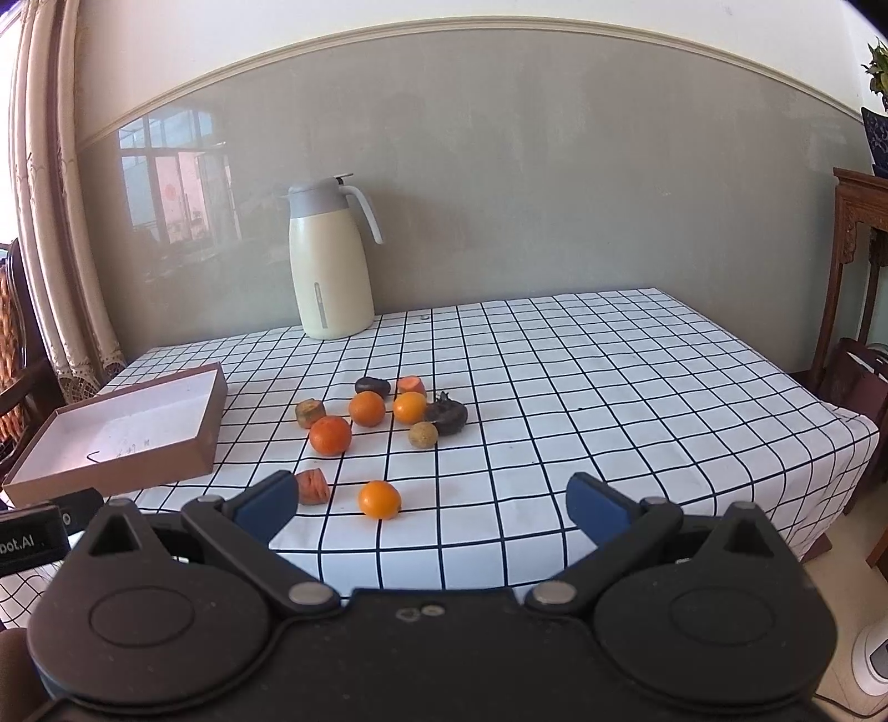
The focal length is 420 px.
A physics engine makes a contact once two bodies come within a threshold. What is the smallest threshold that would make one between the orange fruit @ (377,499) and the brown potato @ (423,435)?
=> 7.5 cm
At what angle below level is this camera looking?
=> 25 degrees
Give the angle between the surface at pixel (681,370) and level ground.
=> 0 degrees
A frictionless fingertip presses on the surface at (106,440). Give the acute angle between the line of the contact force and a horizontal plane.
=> 89 degrees
